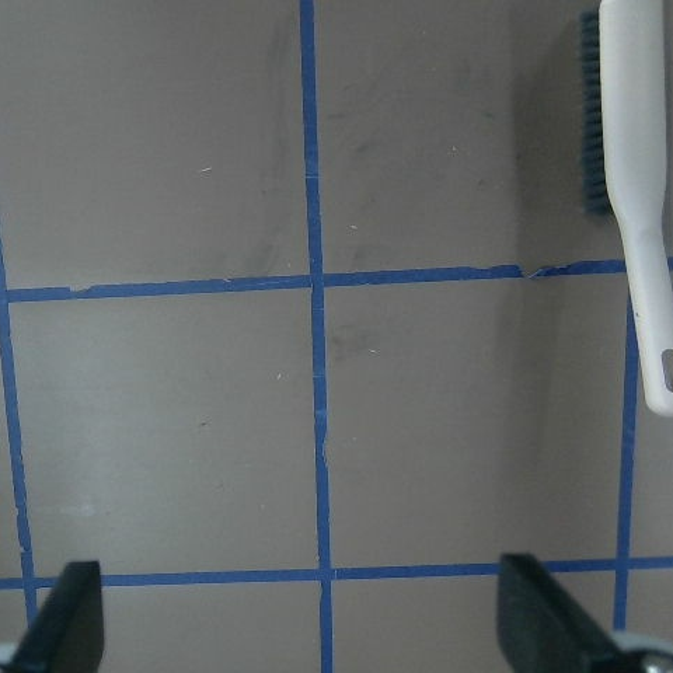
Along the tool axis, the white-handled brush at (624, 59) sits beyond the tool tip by 27.5 cm.
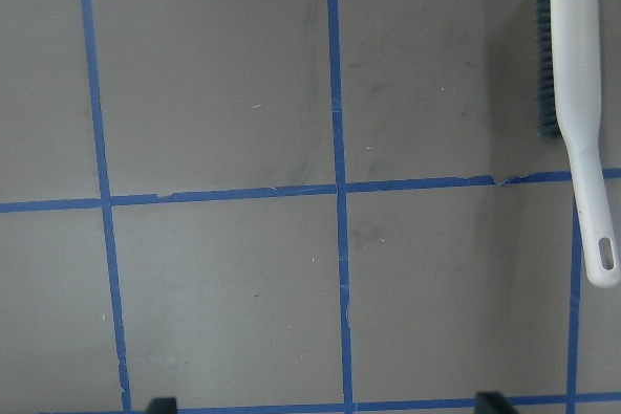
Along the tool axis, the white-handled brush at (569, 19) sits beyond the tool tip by 27.7 cm.
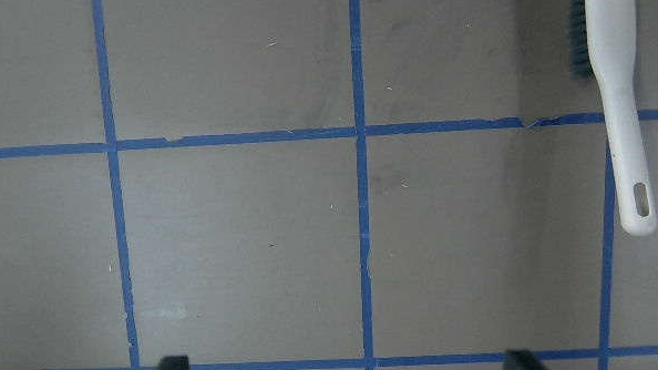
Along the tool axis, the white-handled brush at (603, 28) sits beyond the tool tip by 28.3 cm.
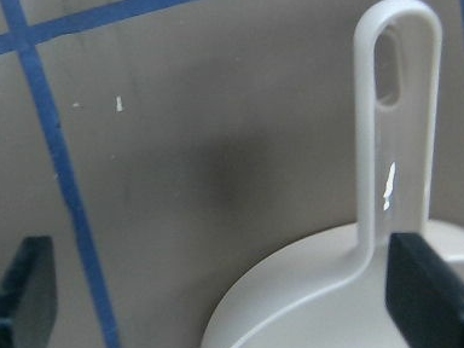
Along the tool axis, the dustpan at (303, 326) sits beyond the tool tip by 15.8 cm.
